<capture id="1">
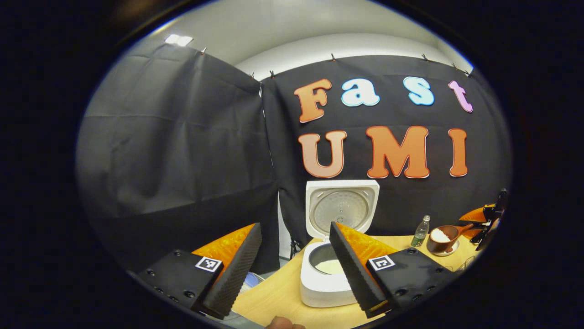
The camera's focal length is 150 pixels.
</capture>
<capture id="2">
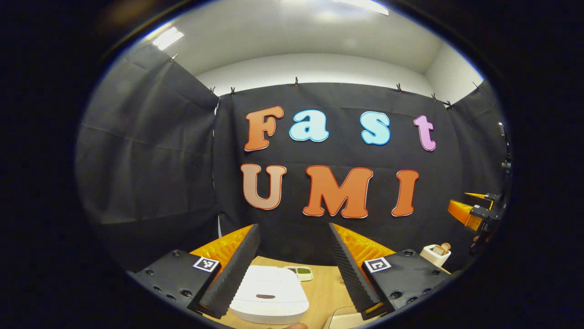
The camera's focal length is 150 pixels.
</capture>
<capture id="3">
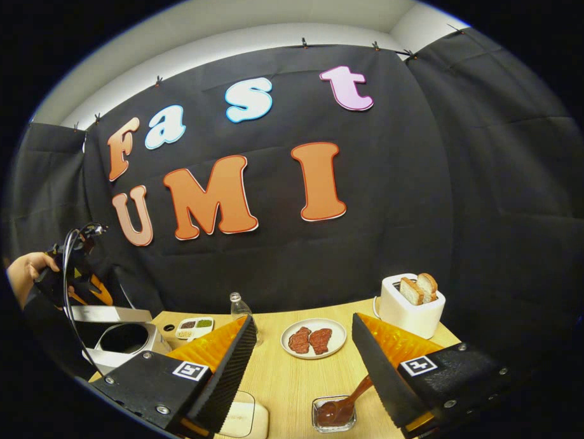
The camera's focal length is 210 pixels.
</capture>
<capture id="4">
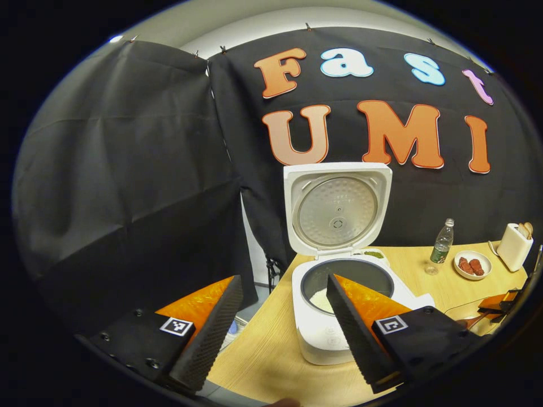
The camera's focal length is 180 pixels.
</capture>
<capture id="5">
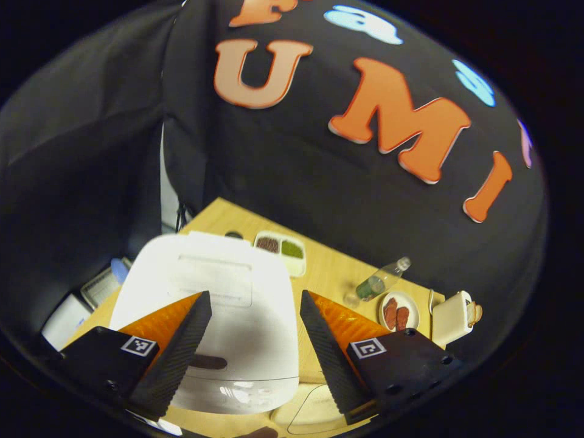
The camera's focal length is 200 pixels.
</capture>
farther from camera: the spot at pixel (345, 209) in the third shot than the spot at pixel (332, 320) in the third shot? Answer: Yes
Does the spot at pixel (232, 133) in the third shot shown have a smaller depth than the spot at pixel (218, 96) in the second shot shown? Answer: Yes
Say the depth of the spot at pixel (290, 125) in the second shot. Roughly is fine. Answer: Around 0.90 m
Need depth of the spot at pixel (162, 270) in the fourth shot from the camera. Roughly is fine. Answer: Around 0.52 m
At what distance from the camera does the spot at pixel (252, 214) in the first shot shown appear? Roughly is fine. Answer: Around 0.84 m
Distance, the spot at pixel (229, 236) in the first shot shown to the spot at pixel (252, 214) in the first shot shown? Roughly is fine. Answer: Around 0.81 m
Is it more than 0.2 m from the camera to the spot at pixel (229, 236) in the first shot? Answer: No
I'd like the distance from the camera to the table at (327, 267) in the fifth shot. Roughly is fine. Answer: Around 0.61 m
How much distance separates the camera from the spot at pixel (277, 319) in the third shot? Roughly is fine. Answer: Around 0.69 m
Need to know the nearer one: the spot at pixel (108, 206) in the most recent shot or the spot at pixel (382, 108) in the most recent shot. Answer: The spot at pixel (382, 108) in the most recent shot
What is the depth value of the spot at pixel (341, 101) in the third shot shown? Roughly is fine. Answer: Around 0.65 m
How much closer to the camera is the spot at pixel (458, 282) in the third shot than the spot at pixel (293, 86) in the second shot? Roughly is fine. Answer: 0.36 m
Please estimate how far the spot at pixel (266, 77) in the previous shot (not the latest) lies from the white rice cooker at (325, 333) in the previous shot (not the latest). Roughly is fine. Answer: Around 1.11 m
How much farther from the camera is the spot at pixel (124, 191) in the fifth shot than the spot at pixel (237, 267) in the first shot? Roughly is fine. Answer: 0.53 m
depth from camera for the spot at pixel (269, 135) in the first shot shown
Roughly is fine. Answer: Around 1.13 m
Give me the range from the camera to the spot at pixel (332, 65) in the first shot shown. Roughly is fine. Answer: Around 0.82 m
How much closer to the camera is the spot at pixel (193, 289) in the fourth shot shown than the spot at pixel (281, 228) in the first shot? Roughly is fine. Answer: 0.53 m
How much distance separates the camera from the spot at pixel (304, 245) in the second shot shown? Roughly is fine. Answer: Around 0.76 m
